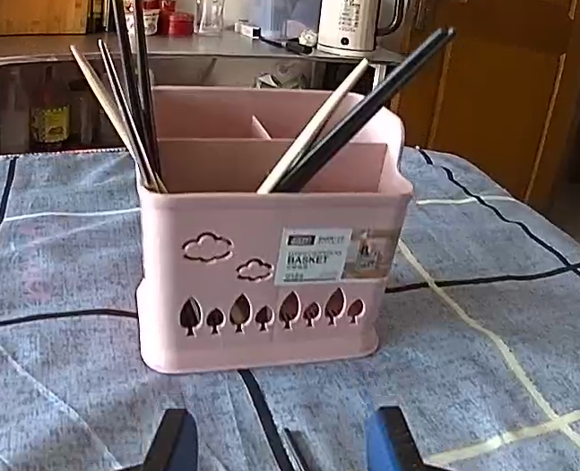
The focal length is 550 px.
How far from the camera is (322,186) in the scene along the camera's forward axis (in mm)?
327

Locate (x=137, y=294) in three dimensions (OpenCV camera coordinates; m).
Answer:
(-0.104, 0.039, 0.366)

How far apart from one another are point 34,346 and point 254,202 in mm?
161

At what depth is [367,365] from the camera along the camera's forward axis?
325 mm

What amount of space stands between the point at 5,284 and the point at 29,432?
144 millimetres

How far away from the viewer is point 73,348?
30.6 cm

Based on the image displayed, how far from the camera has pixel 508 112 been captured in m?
1.712

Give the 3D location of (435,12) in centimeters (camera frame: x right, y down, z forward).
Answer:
(41.2, -64.2, 144.8)

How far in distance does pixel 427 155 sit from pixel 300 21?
941 mm

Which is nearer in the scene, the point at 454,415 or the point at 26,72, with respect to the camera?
the point at 454,415

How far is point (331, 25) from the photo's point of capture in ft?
4.299

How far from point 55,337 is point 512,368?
0.956ft

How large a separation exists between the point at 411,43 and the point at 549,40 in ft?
1.824

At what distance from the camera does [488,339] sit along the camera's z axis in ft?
1.162

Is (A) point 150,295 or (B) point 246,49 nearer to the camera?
(A) point 150,295

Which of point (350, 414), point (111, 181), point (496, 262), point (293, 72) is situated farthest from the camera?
point (293, 72)

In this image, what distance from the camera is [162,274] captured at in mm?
281

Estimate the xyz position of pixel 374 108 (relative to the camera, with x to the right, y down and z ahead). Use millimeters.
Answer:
(38, -58, 244)

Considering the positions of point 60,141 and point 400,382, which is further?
point 60,141

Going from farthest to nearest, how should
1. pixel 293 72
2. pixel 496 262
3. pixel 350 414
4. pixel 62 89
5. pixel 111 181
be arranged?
1. pixel 293 72
2. pixel 62 89
3. pixel 111 181
4. pixel 496 262
5. pixel 350 414

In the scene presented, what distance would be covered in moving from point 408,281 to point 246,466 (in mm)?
218

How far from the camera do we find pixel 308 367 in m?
0.322

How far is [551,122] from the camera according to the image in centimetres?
180.2
